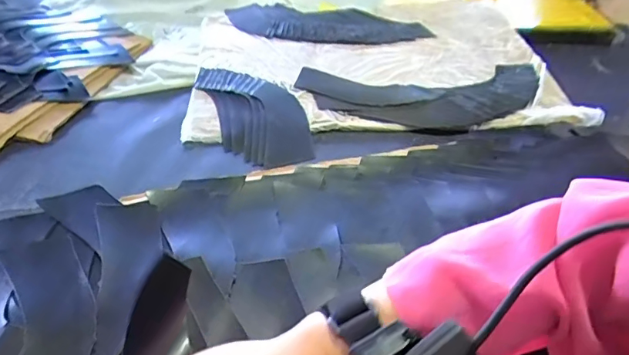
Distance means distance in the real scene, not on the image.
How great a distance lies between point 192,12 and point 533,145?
0.59 metres

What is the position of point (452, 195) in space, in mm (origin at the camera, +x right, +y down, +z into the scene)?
(135, 18, 481)

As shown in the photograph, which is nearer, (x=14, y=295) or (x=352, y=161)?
(x=14, y=295)

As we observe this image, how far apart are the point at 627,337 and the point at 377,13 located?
0.65m

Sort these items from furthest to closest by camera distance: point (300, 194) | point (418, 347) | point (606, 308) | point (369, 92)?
point (369, 92)
point (300, 194)
point (606, 308)
point (418, 347)

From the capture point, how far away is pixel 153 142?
1.855 ft

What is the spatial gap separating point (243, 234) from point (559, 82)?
491 millimetres

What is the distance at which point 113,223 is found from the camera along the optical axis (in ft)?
1.41

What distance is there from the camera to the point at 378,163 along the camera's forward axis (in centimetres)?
51.5

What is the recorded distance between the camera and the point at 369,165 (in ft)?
1.68

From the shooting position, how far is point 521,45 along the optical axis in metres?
0.71

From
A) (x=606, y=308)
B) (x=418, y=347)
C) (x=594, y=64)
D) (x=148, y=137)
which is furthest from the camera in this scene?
(x=594, y=64)

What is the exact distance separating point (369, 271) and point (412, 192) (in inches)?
4.63

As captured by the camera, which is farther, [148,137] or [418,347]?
[148,137]

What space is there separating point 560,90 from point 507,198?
0.801ft

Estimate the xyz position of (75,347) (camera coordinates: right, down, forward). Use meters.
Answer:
(-0.172, 0.122, 0.337)

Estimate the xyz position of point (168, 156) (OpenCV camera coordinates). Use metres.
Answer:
(-0.169, -0.025, 0.550)

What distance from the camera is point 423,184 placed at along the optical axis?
0.49 m

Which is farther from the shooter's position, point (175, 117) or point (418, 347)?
point (175, 117)

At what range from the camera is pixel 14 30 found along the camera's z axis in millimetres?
770

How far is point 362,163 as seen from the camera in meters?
0.51

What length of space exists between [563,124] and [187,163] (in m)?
0.45

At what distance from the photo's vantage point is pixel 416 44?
2.352ft
